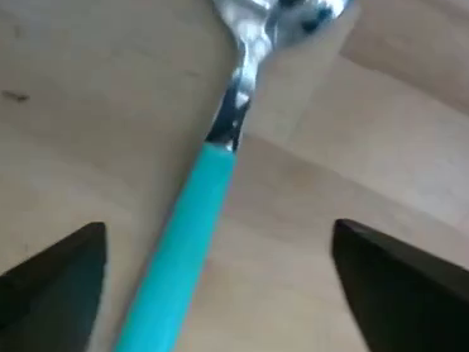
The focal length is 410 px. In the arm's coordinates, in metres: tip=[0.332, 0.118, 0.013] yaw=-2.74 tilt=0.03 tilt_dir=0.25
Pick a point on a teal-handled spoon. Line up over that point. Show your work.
Teal-handled spoon: at (205, 189)
Going straight down, the gripper lands at: (226, 208)
Offset right in the image ≈ -0.006 m
Offset up in the image ≈ 0.011 m
Image right, in the arm's axes = (cos(yaw), sin(yaw)) = (cos(-2.74), sin(-2.74)) = (-0.920, -0.391)
Image up, in the arm's axes = (-sin(yaw), cos(yaw)) = (0.391, -0.920)
Move = offset right * image right + offset up * image up = -0.006 * (-0.920, -0.391) + 0.011 * (0.391, -0.920) = (0.010, -0.008) m
Target = tip + move = (0.332, 0.118) + (0.010, -0.008) = (0.342, 0.110) m
Distance to move = sqrt(0.010^2 + (-0.008)^2) = 0.013 m
Lined up before the move (within 0.02 m)? 0.013 < 0.02, so yes
